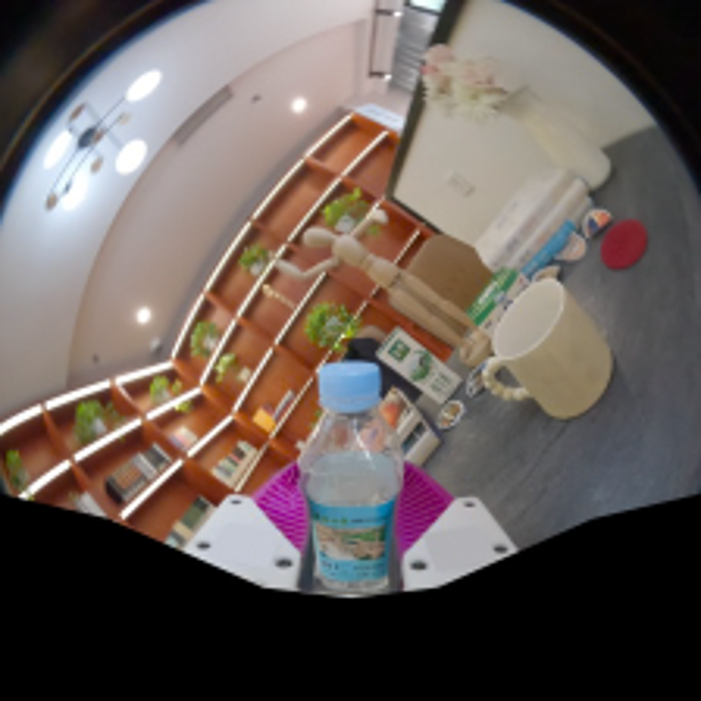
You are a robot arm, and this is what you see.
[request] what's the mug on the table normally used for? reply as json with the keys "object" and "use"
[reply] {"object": "mug", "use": "drinking hot or cold drinks"}
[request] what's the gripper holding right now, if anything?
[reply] a plastic bottle with a blue cap
[request] Would the surface at (420,430) be more than 0.5 m from the camera in this shot?
[reply] No
[request] what depth is the surface at (280,183) at
Answer in a sentence.
[reply] The camera is separated from the surface at (280,183) by 2.15 m.
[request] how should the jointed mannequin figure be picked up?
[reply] grip it gently around the torso and keep it upright so the thin limbs don't get bent or snapped.
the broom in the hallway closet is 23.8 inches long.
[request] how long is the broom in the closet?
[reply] 23.8 inches
[request] closer to camera: the wooden shelf @ (220,330) or the surface at (567,424)? Answer in a sentence.
[reply] Depth-wise, of the wooden shelf @ (220,330) and the surface at (567,424), the nearer is the surface at (567,424).
